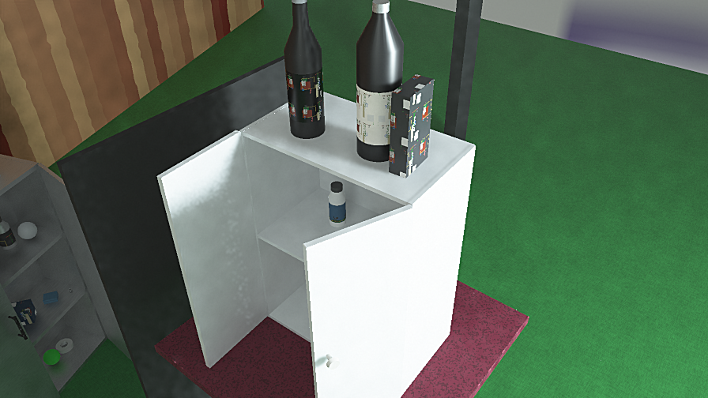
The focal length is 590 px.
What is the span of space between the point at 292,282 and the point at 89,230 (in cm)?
55.8

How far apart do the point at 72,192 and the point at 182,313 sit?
0.61 meters

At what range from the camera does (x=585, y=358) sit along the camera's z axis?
257.9 centimetres

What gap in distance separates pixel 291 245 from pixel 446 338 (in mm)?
505

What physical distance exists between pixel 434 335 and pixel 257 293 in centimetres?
48.1

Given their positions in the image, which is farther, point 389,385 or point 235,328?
point 235,328

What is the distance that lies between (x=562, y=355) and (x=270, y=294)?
1.57 metres

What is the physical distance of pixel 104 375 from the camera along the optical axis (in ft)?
8.29

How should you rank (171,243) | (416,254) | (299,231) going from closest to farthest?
(416,254) < (299,231) < (171,243)

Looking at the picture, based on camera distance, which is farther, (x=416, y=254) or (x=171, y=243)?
(x=171, y=243)

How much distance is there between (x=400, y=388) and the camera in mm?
1400

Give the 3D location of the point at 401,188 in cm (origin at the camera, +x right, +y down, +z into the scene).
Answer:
(9.1, -2.0, 111.4)

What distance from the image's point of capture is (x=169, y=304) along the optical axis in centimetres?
177.5

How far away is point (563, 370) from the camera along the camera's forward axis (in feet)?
8.29

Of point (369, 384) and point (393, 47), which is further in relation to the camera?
point (369, 384)

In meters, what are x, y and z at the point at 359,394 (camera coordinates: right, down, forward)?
(0.013, 0.441, 1.321)

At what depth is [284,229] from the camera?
1.48m

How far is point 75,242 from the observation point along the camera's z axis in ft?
7.42

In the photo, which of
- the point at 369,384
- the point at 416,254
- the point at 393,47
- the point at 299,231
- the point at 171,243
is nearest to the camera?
the point at 393,47

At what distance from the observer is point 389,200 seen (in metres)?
1.48

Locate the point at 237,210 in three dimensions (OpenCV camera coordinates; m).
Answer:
(-0.274, 0.027, 1.374)

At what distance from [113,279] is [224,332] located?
1.115 ft

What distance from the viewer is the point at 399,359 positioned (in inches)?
52.19
